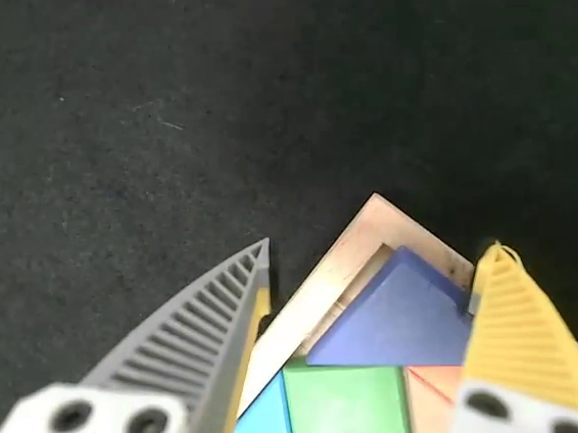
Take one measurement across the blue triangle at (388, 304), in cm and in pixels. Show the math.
Physical span ≈ 2.9 cm
Edges: (388, 260), (388, 365)
Apparent span = 365 − 260 = 105 px
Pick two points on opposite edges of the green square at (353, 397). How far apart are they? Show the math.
Physical span ≈ 3.3 cm
Edges: (287, 397), (404, 397)
Apparent span = 404 − 287 = 117 px
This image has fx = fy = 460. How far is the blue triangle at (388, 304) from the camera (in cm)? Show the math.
Distance = focal length × physical span / apparent span = 460 × 2.9 / 105 = 12.7 cm
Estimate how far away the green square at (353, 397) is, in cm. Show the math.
Distance = focal length × physical span / apparent span = 460 × 3.3 / 117 = 13.0 cm
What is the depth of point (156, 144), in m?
0.14
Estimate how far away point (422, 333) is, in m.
0.12
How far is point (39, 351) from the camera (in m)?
0.15
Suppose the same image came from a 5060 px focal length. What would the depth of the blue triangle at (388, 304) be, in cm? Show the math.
Distance = focal length × physical span / apparent span = 5060 × 2.9 / 105 = 139.8 cm
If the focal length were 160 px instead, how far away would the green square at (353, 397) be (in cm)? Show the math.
Distance = focal length × physical span / apparent span = 160 × 3.3 / 117 = 4.5 cm
